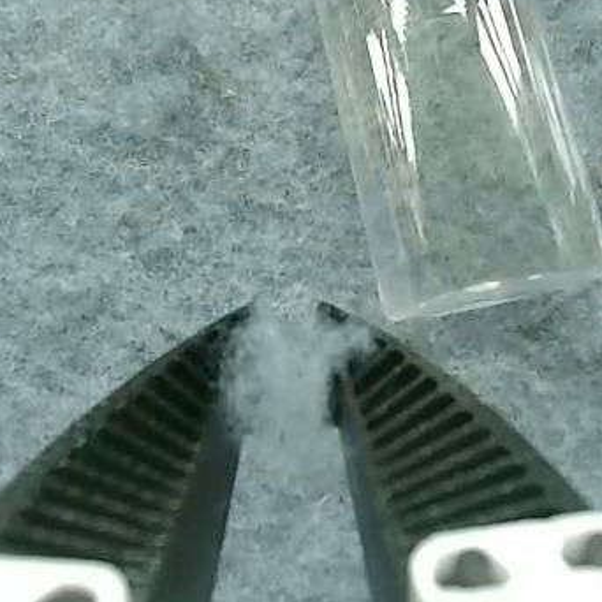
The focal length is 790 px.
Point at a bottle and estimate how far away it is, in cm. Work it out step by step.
Location: (479, 210)
Opposite edges: (331, 67), (537, 21)
Span in pixels = √((537 − 331)² + (67 − 21)²) = 211 px
Physical span ≈ 4.8 cm
Depth = focal length × physical span ÷ span in pixels = 790 × 4.8 ÷ 211 = 18.0 cm
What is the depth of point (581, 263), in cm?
16.8
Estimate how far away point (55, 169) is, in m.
0.173
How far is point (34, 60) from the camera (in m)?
0.177
